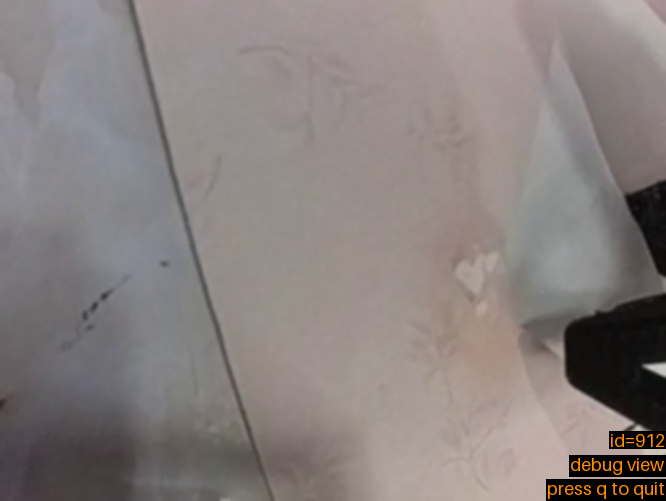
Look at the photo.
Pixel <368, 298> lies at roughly 4.5 inches from the camera.
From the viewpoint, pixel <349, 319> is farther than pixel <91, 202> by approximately 1.0 inches.
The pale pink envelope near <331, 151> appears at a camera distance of 4.4 inches.
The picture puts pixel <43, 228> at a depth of 3.2 inches.
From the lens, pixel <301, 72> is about 4.2 inches away.
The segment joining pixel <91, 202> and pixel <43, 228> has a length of 0.3 inches.
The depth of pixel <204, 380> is 3.8 inches.
